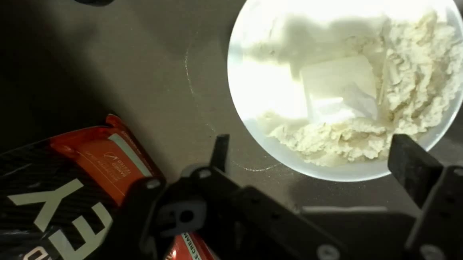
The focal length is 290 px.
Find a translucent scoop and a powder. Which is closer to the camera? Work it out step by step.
Translucent scoop: pixel (338, 79), depth ≈ 20.6 cm
Powder: pixel (414, 55), depth ≈ 18.4 cm
Depths: 18.4 < 20.6
Closer: powder
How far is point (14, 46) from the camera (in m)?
0.442
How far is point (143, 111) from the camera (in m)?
0.377
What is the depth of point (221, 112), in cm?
33.2
